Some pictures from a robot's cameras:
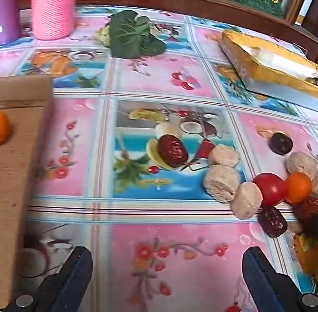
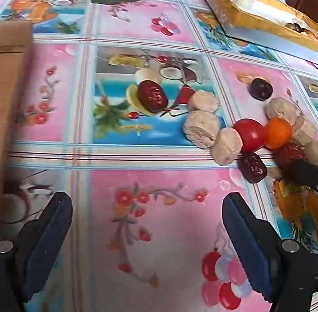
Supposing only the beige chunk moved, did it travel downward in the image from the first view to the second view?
no

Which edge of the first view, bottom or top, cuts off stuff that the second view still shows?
bottom

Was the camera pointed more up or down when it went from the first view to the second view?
down

